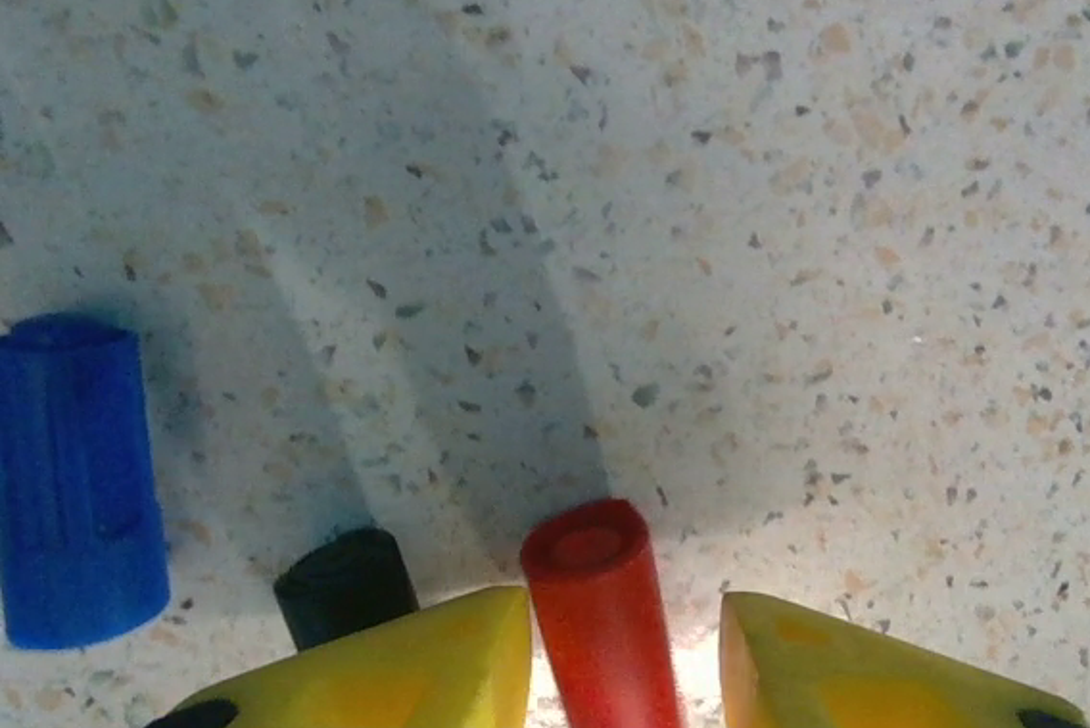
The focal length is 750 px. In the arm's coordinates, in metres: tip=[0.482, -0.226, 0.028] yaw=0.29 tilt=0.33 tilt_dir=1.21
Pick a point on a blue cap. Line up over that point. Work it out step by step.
Blue cap: pixel (73, 479)
Where the gripper would land: (624, 630)
Error right in the image ≈ -0.059 m
Error up in the image ≈ 0.024 m
Image right, in the arm's axes = (cos(yaw), sin(yaw)) = (cos(0.29), sin(0.29)) = (0.958, 0.286)
Image up, in the arm's axes = (-sin(yaw), cos(yaw)) = (-0.286, 0.958)
Move = error right × image right + error up × image up = -0.059 × (0.958, 0.286) + 0.024 × (-0.286, 0.958) = (-0.063, 0.006) m
New position = tip + move = (0.482, -0.226) + (-0.063, 0.006) = (0.419, -0.220) m
Length of the move = √((-0.063)² + 0.006²) = 0.063 m
Lined up already (within 0.02 m)? 0.063 ≥ 0.02, so no
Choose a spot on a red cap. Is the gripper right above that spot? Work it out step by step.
Red cap: pixel (605, 654)
Where the gripper would land: (624, 630)
Error right in the image ≈ -0.002 m
Error up in the image ≈ -0.001 m
Image right, in the arm's axes = (cos(yaw), sin(yaw)) = (cos(0.29), sin(0.29)) = (0.958, 0.286)
Image up, in the arm's axes = (-sin(yaw), cos(yaw)) = (-0.286, 0.958)
Move = error right × image right + error up × image up = -0.002 × (0.958, 0.286) + (-0.001) × (-0.286, 0.958) = (-0.002, -0.002) m
New position = tip + move = (0.482, -0.226) + (-0.002, -0.002) = (0.480, -0.228) m
Length of the move = √((-0.002)² + (-0.002)²) = 0.003 m
Lined up (within 0.02 m)? 0.003 < 0.02, so yes
